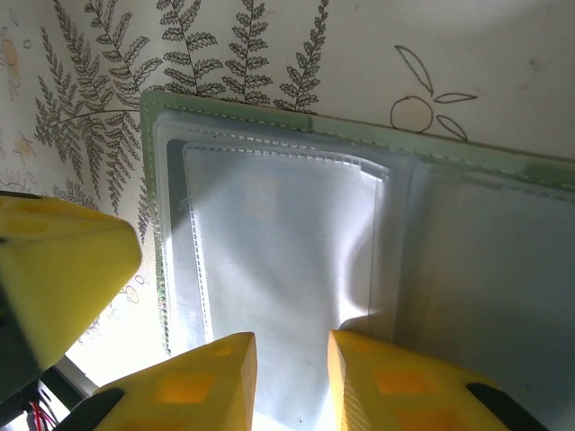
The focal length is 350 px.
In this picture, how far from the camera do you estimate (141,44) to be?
0.108m

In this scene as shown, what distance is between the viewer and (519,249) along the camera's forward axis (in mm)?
66

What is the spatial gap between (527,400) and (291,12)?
3.91 inches

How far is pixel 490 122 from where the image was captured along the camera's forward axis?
6.4cm

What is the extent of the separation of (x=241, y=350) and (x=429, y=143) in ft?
0.196

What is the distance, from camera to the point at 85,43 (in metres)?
0.124

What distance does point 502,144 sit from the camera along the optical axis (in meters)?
0.064

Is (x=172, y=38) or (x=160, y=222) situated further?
(x=160, y=222)

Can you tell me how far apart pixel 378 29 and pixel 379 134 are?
0.021m

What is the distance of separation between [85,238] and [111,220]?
0.049ft

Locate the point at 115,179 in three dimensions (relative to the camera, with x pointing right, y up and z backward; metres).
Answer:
(-0.068, 0.014, -0.140)

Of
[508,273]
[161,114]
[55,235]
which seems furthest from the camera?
[161,114]

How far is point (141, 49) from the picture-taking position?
0.109 m

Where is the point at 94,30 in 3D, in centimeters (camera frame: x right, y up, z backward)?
(-6.6, 6.3, -11.9)

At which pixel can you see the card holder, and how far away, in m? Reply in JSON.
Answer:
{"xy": [296, 233], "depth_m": 0.092}

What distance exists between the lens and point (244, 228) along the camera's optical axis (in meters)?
0.102

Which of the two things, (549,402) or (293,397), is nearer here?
(549,402)

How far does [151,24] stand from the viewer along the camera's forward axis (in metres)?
0.103
